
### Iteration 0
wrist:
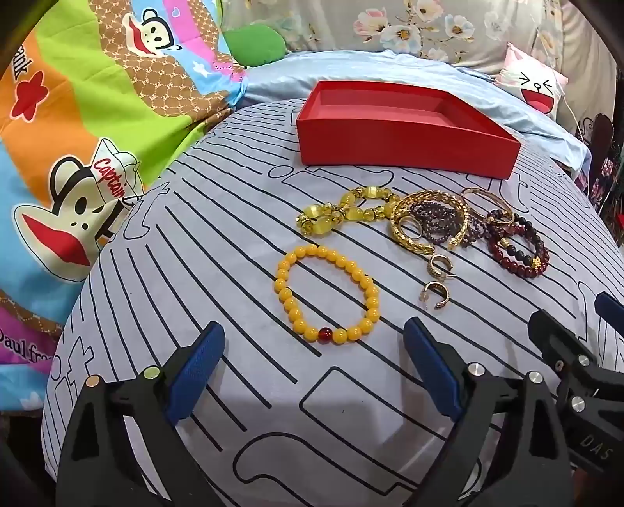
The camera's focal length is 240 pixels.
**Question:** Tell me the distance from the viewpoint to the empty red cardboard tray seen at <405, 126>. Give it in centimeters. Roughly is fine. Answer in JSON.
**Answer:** {"value_cm": 18}

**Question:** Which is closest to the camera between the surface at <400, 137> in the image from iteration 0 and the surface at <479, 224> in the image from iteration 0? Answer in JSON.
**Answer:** {"value": "surface at <479, 224> in the image from iteration 0"}


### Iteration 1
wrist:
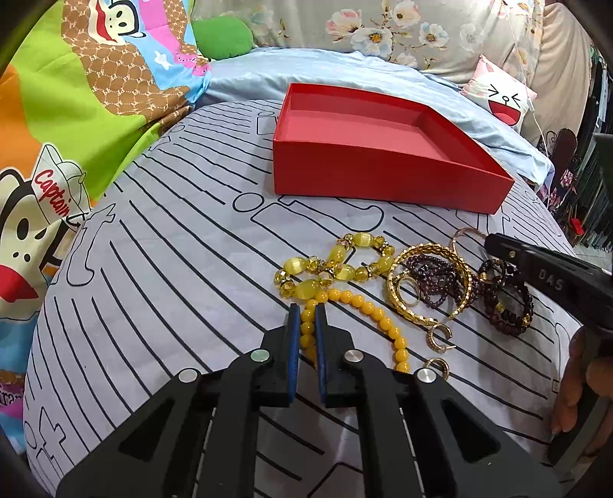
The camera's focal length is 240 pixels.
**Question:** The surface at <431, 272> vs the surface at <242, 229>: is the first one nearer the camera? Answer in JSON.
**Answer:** {"value": true}

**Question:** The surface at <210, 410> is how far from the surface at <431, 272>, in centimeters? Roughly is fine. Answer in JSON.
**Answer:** {"value_cm": 15}

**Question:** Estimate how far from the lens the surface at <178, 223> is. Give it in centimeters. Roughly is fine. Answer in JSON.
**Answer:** {"value_cm": 16}


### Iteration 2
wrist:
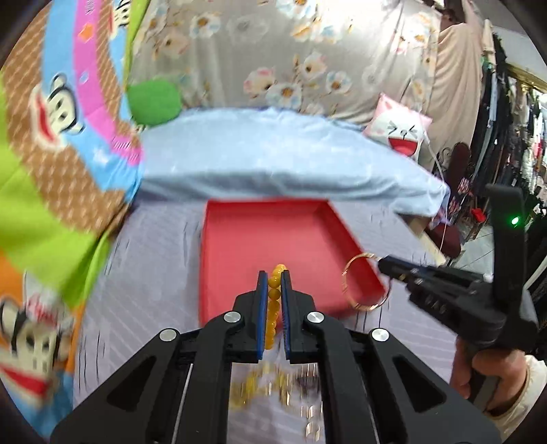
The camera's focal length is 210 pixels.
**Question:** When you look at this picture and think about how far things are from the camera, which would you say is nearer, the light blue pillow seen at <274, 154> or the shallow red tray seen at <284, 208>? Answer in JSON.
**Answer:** {"value": "shallow red tray"}

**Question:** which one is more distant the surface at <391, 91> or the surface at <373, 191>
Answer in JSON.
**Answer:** {"value": "surface at <391, 91>"}

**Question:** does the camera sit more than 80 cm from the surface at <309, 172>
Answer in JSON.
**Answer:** {"value": false}

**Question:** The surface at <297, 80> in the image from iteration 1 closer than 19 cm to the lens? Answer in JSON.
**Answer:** {"value": false}

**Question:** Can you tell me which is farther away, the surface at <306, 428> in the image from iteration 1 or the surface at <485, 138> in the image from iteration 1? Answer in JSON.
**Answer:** {"value": "surface at <485, 138> in the image from iteration 1"}


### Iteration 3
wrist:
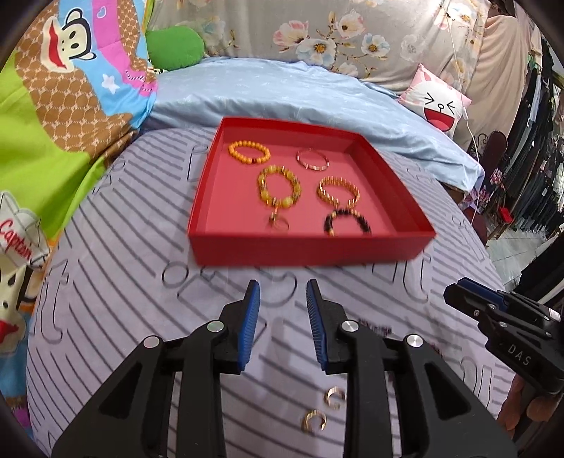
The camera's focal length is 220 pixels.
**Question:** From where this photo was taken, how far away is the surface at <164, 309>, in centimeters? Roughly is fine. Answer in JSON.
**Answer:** {"value_cm": 15}

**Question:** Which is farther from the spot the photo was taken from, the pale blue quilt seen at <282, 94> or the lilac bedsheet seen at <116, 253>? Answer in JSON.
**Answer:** {"value": "pale blue quilt"}

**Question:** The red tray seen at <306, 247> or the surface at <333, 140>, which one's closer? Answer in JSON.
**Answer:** {"value": "red tray seen at <306, 247>"}


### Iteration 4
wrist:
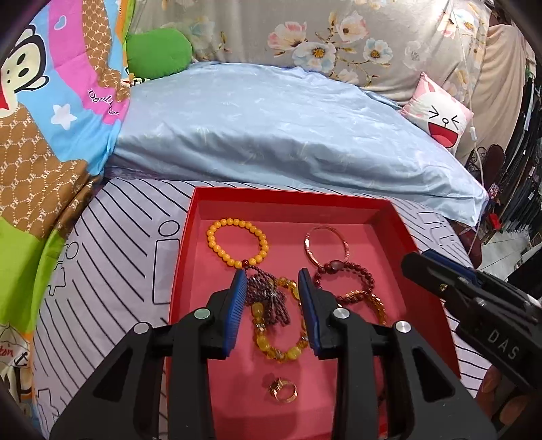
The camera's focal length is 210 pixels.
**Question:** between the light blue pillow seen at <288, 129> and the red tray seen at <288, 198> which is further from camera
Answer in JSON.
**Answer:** {"value": "light blue pillow"}

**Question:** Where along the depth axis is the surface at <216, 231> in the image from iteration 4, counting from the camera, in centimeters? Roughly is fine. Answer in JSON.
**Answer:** {"value_cm": 22}

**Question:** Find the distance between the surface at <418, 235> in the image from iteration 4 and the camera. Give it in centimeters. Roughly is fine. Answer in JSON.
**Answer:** {"value_cm": 28}

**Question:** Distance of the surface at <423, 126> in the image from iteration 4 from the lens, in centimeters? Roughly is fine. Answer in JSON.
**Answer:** {"value_cm": 76}

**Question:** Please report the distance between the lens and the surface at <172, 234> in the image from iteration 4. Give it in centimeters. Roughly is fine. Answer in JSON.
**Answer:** {"value_cm": 22}

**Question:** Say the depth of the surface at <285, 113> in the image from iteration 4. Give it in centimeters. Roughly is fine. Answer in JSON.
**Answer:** {"value_cm": 42}

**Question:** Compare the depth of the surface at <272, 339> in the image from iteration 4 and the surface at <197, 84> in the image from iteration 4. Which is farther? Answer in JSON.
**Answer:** {"value": "surface at <197, 84> in the image from iteration 4"}

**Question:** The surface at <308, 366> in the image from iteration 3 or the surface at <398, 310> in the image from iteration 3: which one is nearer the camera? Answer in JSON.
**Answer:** {"value": "surface at <308, 366> in the image from iteration 3"}

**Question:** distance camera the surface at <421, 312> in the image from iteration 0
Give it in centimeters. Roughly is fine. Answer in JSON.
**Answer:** {"value_cm": 12}

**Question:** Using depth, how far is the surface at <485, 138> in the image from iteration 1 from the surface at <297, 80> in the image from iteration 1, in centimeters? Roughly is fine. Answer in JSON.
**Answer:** {"value_cm": 52}

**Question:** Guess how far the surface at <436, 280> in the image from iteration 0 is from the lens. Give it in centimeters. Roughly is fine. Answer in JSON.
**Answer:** {"value_cm": 14}

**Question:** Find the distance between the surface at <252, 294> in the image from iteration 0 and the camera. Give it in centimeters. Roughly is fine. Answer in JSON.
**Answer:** {"value_cm": 14}

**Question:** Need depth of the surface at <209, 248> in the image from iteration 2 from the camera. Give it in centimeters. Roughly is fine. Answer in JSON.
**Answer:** {"value_cm": 34}

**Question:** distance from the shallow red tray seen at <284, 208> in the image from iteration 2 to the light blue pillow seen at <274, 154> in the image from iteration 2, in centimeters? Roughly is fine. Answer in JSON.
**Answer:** {"value_cm": 28}

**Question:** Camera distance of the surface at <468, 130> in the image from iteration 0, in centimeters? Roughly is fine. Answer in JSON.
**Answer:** {"value_cm": 17}

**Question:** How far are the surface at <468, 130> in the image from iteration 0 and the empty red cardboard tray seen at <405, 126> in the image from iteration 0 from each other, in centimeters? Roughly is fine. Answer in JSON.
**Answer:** {"value_cm": 7}

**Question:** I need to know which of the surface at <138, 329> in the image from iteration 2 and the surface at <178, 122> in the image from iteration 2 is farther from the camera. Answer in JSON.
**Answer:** {"value": "surface at <178, 122> in the image from iteration 2"}

